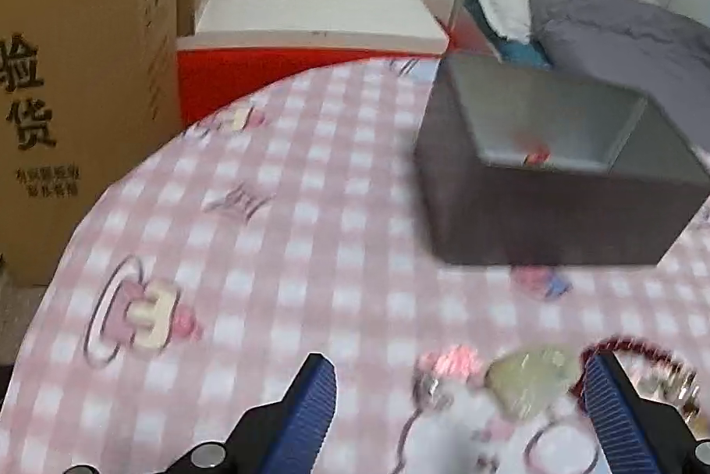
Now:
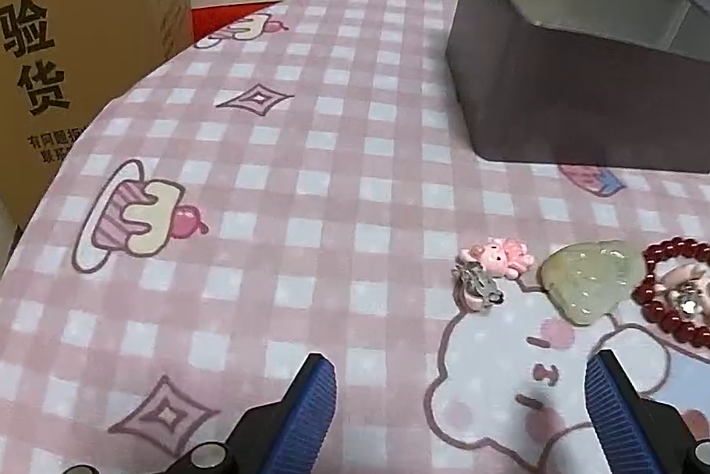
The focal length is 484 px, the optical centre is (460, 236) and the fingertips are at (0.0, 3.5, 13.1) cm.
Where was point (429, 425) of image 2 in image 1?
out of view
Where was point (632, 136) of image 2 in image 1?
[583, 238]
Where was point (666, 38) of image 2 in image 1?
[615, 148]
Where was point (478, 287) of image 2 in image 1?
[432, 390]
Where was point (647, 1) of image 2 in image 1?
[603, 106]
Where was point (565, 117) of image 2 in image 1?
[519, 227]
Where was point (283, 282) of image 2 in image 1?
[269, 384]
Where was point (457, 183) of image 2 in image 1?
[418, 291]
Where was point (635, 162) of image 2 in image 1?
[586, 259]
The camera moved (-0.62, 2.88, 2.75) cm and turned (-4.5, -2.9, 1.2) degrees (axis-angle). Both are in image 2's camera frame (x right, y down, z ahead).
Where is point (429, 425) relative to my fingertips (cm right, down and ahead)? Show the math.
Same point in image 1: out of view, so can't triangulate
Depth by eye ≈ 12.8 cm
Right of the camera ≈ -0.9 cm
Down from the camera ≈ 5.3 cm
Offset = (right, down, depth) - fingertips = (-0.9, 5.3, 12.8) - (0.0, 3.5, 13.1) = (-0.9, 1.8, -0.3) cm
Is that point where the fingertips would close? maybe
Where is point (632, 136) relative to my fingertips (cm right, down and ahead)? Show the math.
Same point in image 1: (583, 238)
Lens distortion: too large to triangulate
Depth by eye ≈ 20.6 cm
Right of the camera ≈ 7.8 cm
Down from the camera ≈ -4.5 cm
Offset = (right, down, depth) - fingertips = (7.8, -4.5, 20.6) - (0.0, 3.5, 13.1) = (7.8, -8.0, 7.5) cm
Is that point where the fingertips would close? no
